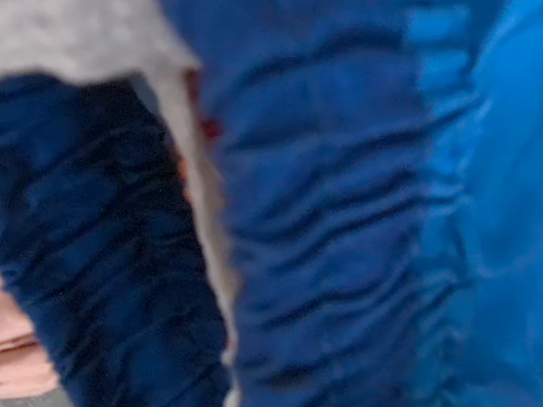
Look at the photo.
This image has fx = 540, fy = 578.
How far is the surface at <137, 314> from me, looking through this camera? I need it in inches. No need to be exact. around 4 in
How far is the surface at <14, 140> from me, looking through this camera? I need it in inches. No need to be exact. around 3 in
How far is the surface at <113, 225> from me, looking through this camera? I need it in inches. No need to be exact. around 4 in
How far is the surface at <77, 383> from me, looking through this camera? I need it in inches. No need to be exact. around 4 in
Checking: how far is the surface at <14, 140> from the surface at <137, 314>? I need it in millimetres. around 32 mm
